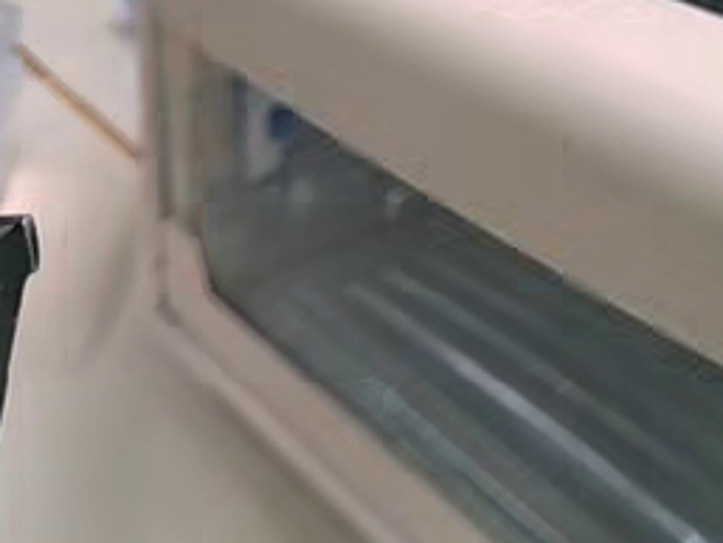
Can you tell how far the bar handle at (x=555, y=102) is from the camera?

Approx. 10.9 centimeters.

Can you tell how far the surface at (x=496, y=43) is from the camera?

Approx. 11.6 centimeters.

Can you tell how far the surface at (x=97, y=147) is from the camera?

Approx. 45.5 centimeters.

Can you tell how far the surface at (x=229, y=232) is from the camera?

Approx. 28.3 centimeters.

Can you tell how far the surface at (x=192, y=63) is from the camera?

Approx. 25.5 centimeters.

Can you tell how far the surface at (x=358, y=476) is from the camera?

Approx. 25.0 centimeters.

